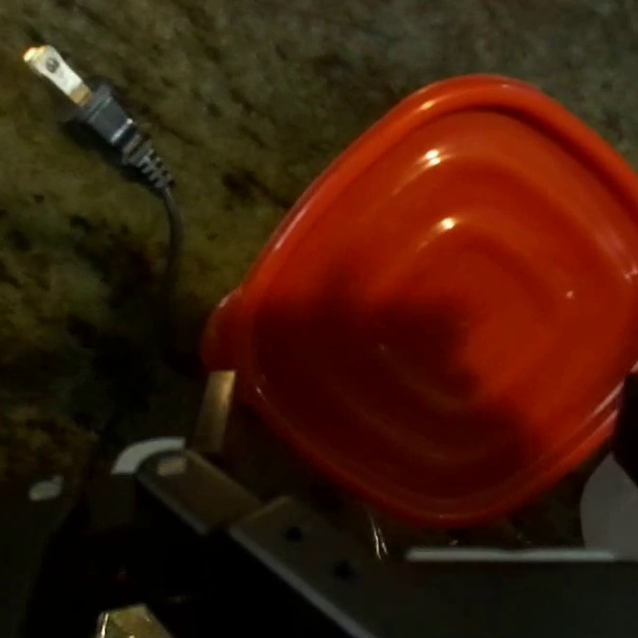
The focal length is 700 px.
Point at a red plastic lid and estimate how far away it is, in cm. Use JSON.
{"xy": [434, 328], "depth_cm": 26.7}
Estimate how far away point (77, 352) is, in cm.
26.1
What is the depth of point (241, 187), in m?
0.24
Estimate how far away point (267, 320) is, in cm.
25.1
